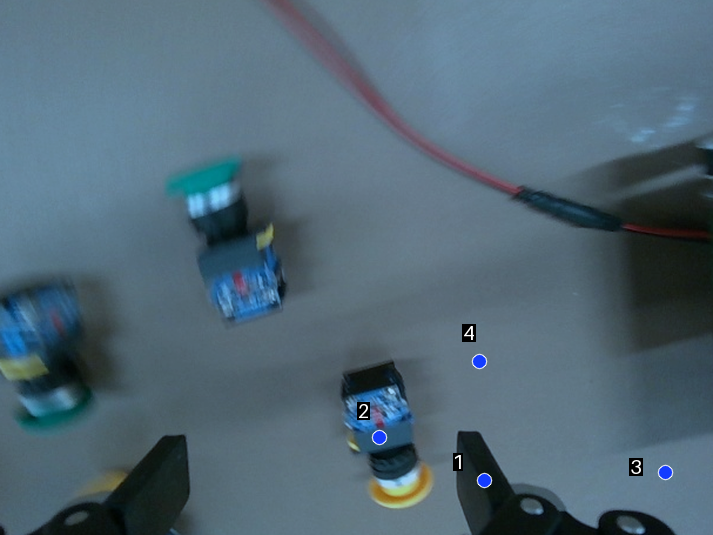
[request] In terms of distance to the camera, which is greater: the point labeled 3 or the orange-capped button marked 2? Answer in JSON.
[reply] {"result": "point labeled 3"}
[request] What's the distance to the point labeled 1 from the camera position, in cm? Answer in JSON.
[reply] {"result_cm": 11.8}
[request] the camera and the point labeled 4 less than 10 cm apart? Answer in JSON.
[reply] {"result": false}
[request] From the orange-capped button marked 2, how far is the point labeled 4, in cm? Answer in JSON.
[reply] {"result_cm": 7.5}
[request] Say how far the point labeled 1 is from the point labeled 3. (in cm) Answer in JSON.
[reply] {"result_cm": 26.1}
